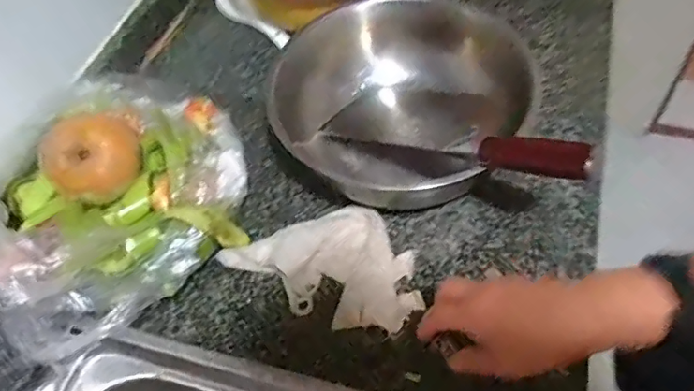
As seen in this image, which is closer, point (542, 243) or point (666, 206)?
point (542, 243)

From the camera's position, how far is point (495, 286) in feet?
1.270

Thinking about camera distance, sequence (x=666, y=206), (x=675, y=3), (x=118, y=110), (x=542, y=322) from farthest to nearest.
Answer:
(x=666, y=206), (x=675, y=3), (x=118, y=110), (x=542, y=322)

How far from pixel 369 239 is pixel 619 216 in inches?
52.49

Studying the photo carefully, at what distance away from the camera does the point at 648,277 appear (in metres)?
0.317

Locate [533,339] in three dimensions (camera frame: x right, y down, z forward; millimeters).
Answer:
(127, 98, 352)

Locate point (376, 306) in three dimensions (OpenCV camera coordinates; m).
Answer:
(0.027, 0.101, 0.480)

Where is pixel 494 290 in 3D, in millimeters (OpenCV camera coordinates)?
(109, 70, 384)

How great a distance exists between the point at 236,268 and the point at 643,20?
4.030 ft

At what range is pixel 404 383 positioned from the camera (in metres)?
0.444

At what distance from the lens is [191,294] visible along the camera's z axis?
0.516 metres

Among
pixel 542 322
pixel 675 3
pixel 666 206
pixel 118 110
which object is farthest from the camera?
pixel 666 206

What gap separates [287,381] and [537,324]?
0.219m

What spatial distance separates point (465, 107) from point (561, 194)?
5.22 inches

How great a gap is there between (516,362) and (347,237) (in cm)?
21.0

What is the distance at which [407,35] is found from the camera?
1.935ft

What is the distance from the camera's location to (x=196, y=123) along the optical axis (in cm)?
54.8

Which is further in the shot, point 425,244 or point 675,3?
point 675,3

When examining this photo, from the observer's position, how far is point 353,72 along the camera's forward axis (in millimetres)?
559

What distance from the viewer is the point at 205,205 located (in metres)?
0.491

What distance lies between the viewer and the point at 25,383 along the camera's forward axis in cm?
47.3

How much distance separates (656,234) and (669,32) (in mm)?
586

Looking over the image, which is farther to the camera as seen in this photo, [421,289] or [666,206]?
[666,206]
